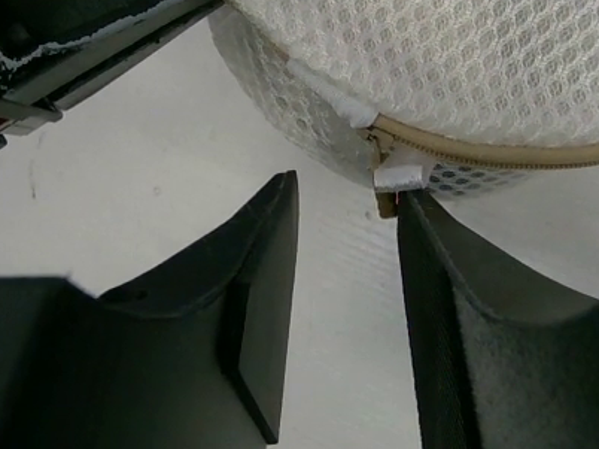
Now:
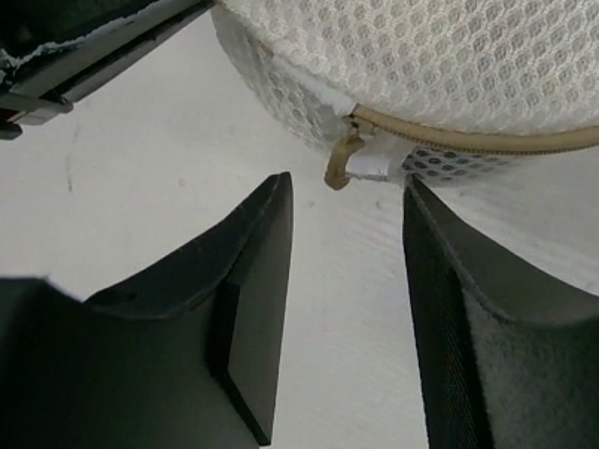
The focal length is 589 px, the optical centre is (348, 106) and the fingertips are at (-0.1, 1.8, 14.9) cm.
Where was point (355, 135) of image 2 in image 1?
[372, 147]
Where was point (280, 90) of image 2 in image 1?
[284, 98]
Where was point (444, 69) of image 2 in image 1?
[471, 76]
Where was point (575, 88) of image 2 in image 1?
out of view
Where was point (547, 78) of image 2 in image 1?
[578, 85]
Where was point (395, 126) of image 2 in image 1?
[418, 138]
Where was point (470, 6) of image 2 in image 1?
[498, 10]
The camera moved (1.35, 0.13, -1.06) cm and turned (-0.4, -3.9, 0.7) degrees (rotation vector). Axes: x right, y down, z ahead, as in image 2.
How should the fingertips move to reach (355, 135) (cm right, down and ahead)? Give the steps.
In image 1: (372, 147)
Lens distortion: small
Corrected for the turn = (372, 147) rotated by (0.4, 3.9, -0.7) degrees = (413, 143)
Shift in x = 413 - 355 = 58 px
Pixels from centre = 413 - 348 = 65 px
Depth = (focal length · move right - pixels from centre · move ahead) / shift = (589 · 1.35 - 65 · (-1.06)) / 58 = (795.15 - (-68.9)) / 58 = 864.05 / 58 = 14.9 cm
Right of the camera = (x - centre x) · depth / focal length = (355 - 348) · 14.9 / 589 = 0.2 cm
Down from the camera = (y - centre y) · depth / focal length = (135 - 106) · 14.9 / 589 = 0.7 cm
Offset = (right, down, depth) - fingertips = (0.2, 0.7, 14.9) - (-0.1, 1.8, 14.9) = (0.3, -1.1, 0.0) cm
If I closed now, would that point be between the fingertips? maybe
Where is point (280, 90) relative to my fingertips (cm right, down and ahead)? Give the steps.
In image 1: (284, 98)
Lens distortion: small
Corrected for the turn = (284, 98) rotated by (0.4, 3.9, -0.7) degrees = (324, 94)
Shift in x = 324 - 280 = 44 px
Pixels from centre = 324 - 348 = -24 px
Depth = (focal length · move right - pixels from centre · move ahead) / shift = (589 · 1.35 - (-24) · (-1.06)) / 44 = (795.15 - 25.44) / 44 = 769.71 / 44 = 17.5 cm
Right of the camera = (x - centre x) · depth / focal length = (280 - 348) · 17.5 / 589 = -2.0 cm
Down from the camera = (y - centre y) · depth / focal length = (90 - 106) · 17.5 / 589 = -0.5 cm
Offset = (right, down, depth) - fingertips = (-2.0, -0.5, 17.5) - (-0.1, 1.8, 14.9) = (-1.9, -2.3, 2.6) cm
If I closed now, would that point be between the fingertips? no
